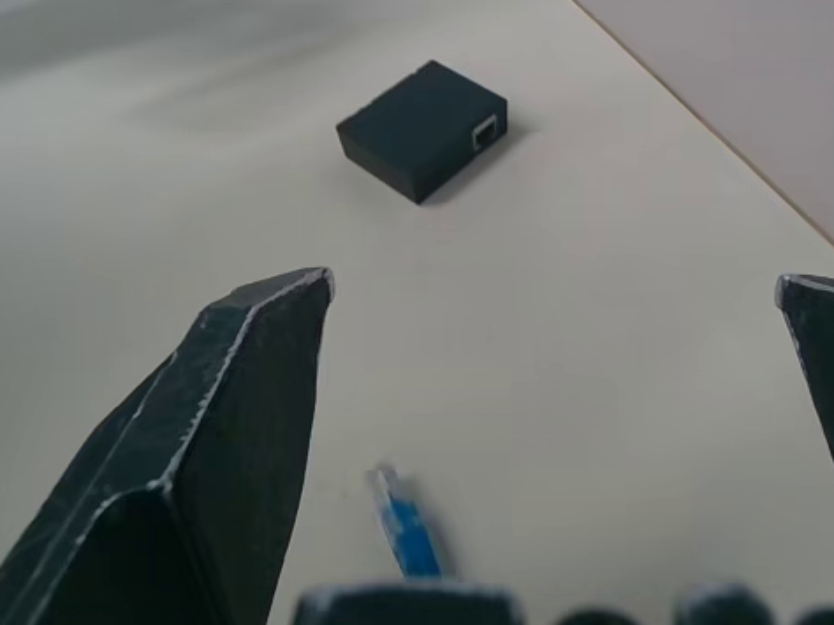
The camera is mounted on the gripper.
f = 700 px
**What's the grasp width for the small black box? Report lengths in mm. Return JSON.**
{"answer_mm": 57}

